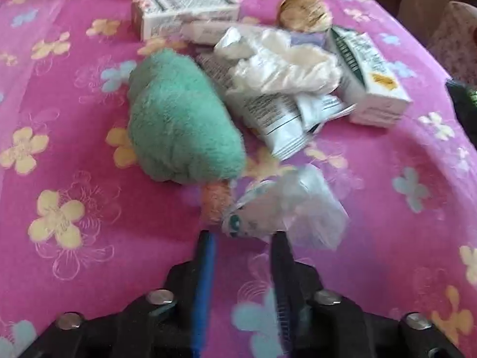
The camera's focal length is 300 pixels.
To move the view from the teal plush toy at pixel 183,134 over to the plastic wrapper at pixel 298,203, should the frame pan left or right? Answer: right
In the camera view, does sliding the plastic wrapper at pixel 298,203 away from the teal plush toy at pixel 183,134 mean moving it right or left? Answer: right
